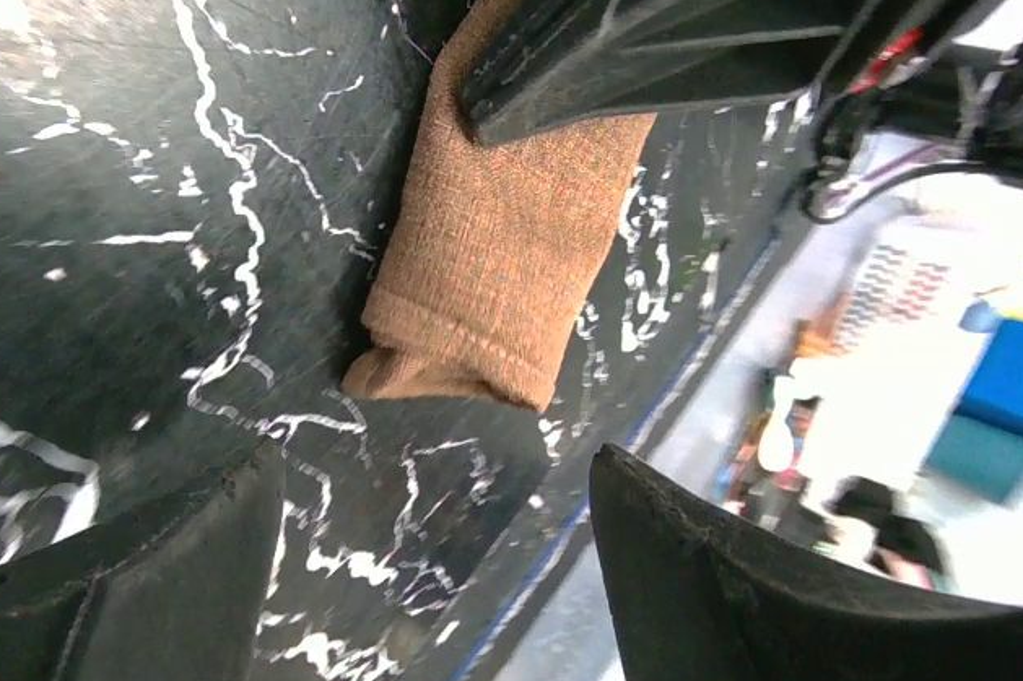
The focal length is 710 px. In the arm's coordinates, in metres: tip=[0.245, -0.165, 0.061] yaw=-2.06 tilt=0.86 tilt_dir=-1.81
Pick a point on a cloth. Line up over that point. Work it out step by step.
Cloth: at (501, 238)
Where the gripper would land: (286, 353)
Gap right in the picture ≈ 0.051 m
Gap up in the picture ≈ 0.021 m
Picture right, in the arm's axes = (cos(yaw), sin(yaw)) = (cos(-2.06), sin(-2.06)) = (-0.470, -0.883)
Picture up, in the arm's axes = (-sin(yaw), cos(yaw)) = (0.883, -0.470)
Move = gap right × picture right + gap up × picture up = 0.051 × (-0.470, -0.883) + 0.021 × (0.883, -0.470) = (-0.005, -0.055) m
Goal = tip + move = (0.245, -0.165) + (-0.005, -0.055) = (0.240, -0.220) m
Length of the move = √((-0.005)² + (-0.055)²) = 0.055 m
Lined up already (within 0.02 m)? 0.055 ≥ 0.02, so no
